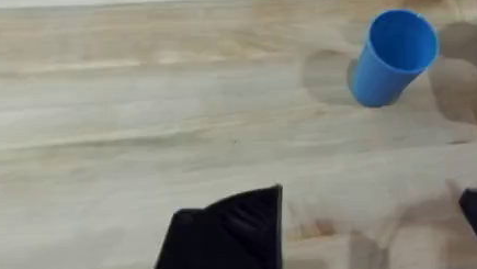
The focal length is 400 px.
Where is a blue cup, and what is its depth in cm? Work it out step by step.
Position in the image: (400, 52)
Endpoints: (353, 92), (424, 19)
Apparent size = √((424 − 353)² + (92 − 19)²) = 102 px
Actual size ≈ 11.1 cm
Distance from the camera = focal length × actual size / apparent size = 400 × 11.1 / 102 = 43.5 cm
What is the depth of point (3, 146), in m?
0.436
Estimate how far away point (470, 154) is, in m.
0.498
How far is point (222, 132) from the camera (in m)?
0.470
